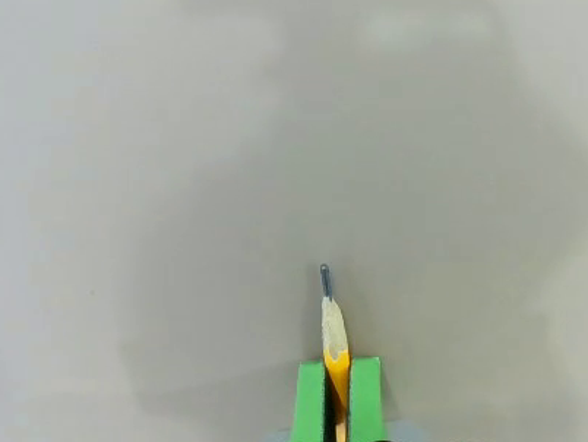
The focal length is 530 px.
Say the depth of point x=92, y=303. Give it in inches. 6 inches
Say the depth of point x=161, y=332. Give it in inches. 6 inches
Say the depth of point x=495, y=54. Give it in inches. 5 inches
Say the depth of point x=223, y=435. Give it in inches. 7 inches
Say the depth of point x=185, y=38. Give it in inches. 5 inches
Say the depth of point x=553, y=49. Give it in inches. 5 inches
Now find how far point x=161, y=332 is from point x=92, y=303. Give it in inches. 1 inch
